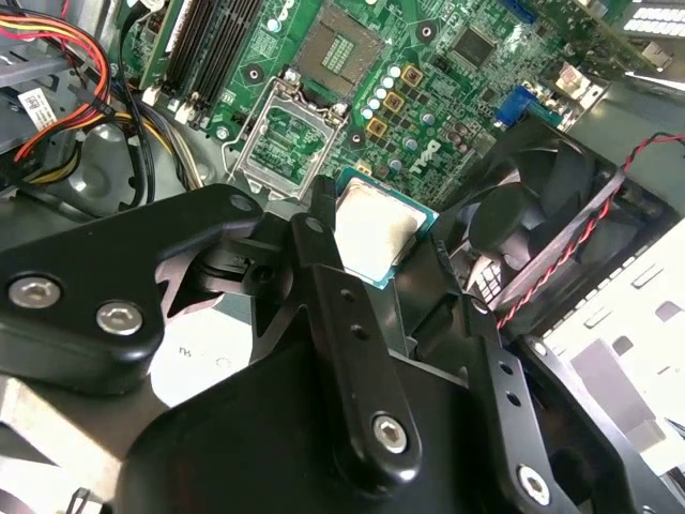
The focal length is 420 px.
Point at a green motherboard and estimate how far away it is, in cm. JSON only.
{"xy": [420, 74], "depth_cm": 25.3}
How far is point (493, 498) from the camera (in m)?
0.07
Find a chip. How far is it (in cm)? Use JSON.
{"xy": [472, 45], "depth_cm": 25.0}
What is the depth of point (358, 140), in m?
0.28
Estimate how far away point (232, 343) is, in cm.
18.4
